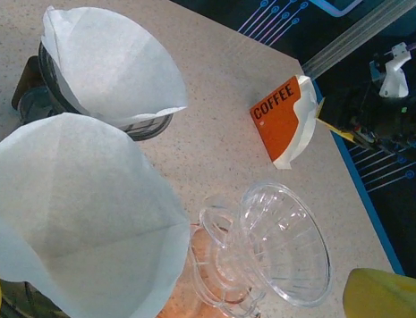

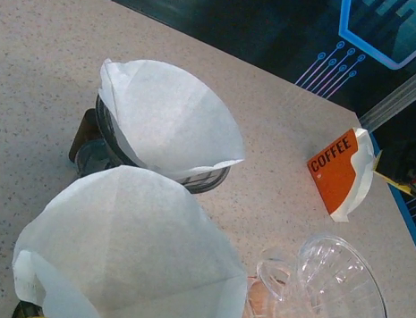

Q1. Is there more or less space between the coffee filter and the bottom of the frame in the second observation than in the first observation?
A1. Less.

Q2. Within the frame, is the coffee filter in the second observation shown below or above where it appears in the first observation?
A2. Below.

